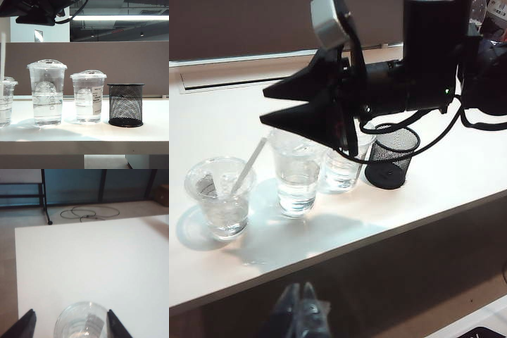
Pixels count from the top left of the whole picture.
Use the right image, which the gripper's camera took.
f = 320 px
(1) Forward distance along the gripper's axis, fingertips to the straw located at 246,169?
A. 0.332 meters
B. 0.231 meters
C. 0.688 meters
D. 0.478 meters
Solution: A
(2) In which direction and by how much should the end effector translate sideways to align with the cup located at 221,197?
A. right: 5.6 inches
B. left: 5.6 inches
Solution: B
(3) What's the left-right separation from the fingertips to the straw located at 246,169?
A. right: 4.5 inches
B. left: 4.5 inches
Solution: B
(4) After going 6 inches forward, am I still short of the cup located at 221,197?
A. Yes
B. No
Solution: A
